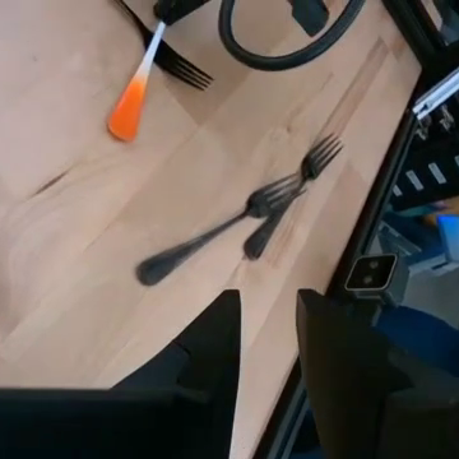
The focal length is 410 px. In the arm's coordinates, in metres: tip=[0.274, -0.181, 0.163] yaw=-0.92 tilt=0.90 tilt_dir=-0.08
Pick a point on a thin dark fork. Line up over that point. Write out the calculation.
Thin dark fork: at (324, 151)
Going straight down, the gripper lands at: (54, 328)
Gap right in the image: about 0.245 m
Gap up in the image: about 0.187 m
Image right, in the arm's axes = (cos(yaw), sin(yaw)) = (cos(-0.92), sin(-0.92)) = (0.606, -0.796)
Image up, in the arm's axes = (-sin(yaw), cos(yaw)) = (0.796, 0.606)
Move = gap right * image right + gap up * image up = 0.245 * (0.606, -0.796) + 0.187 * (0.796, 0.606) = (0.297, -0.082) m
New position = tip + move = (0.274, -0.181) + (0.297, -0.082) = (0.571, -0.263) m
Length of the move = sqrt(0.297^2 + (-0.082)^2) = 0.308 m
Lined up to begin with (within 0.02 m)? 0.308 >= 0.02, so no
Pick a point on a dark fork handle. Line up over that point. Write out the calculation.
Dark fork handle: at (157, 267)
Going straight down, the gripper lands at: (54, 328)
Gap right in the image: about 0.062 m
Gap up in the image: about 0.043 m
Image right, in the arm's axes = (cos(yaw), sin(yaw)) = (cos(-0.92), sin(-0.92)) = (0.606, -0.796)
Image up, in the arm's axes = (-sin(yaw), cos(yaw)) = (0.796, 0.606)
Move = gap right * image right + gap up * image up = 0.062 * (0.606, -0.796) + 0.043 * (0.796, 0.606) = (0.072, -0.023) m
New position = tip + move = (0.274, -0.181) + (0.072, -0.023) = (0.346, -0.204) m
Length of the move = sqrt(0.072^2 + (-0.023)^2) = 0.076 m
Lined up to begin with (within 0.02 m)? 0.076 >= 0.02, so no
